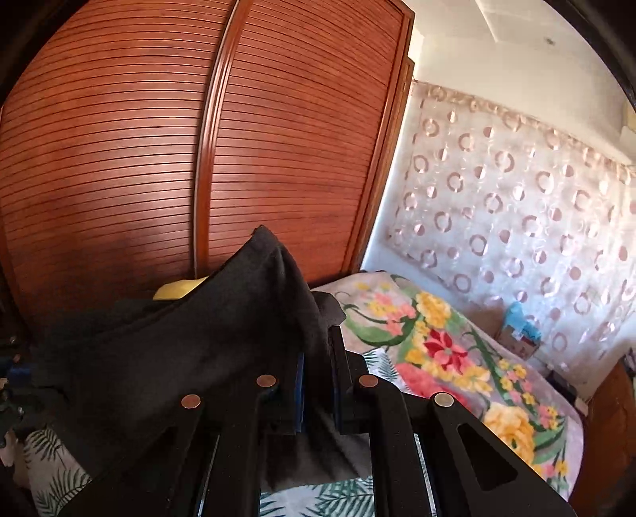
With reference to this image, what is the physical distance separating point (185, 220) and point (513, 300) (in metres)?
1.77

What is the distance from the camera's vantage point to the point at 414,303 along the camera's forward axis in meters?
1.03

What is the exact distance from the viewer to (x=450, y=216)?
5.001 ft

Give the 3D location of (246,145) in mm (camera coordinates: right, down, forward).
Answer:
(-204, -363, 621)

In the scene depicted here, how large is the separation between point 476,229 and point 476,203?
17.7cm

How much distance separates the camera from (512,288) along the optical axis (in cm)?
124.5

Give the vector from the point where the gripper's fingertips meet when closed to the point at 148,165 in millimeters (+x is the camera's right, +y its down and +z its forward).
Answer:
(-441, -318, 360)

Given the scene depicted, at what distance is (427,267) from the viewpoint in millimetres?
1740

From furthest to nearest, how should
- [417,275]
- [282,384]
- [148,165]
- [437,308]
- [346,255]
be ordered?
[417,275] → [346,255] → [437,308] → [148,165] → [282,384]

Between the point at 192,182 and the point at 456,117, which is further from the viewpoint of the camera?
the point at 456,117

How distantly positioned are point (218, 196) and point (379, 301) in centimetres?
71.0

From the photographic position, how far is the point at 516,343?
1.10 m

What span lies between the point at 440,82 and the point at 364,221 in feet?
4.42

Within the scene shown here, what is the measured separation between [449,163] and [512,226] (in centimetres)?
60.6

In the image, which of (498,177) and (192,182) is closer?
(192,182)

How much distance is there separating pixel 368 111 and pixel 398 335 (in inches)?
33.15

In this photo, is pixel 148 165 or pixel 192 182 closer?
pixel 148 165

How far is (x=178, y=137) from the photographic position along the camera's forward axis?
1.652 feet

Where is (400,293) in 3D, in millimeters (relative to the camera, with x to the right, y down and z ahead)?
(364, 83, 1069)

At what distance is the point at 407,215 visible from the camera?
5.896 feet

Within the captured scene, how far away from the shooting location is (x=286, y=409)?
0.218 feet

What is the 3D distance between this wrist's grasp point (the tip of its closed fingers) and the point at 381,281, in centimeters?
103.0

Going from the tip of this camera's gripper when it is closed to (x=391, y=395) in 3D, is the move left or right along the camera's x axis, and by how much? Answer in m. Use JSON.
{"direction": "right", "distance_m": 0.020}

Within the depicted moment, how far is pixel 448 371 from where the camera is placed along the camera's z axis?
72.1cm

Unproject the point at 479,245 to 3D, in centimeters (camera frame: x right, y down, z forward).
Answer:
(105.6, -18.7, 139.0)

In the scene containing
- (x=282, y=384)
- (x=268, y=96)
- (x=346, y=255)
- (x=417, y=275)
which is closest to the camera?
(x=282, y=384)

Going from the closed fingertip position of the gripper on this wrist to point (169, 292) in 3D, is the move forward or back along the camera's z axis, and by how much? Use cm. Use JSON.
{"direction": "forward", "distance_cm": 35.6}
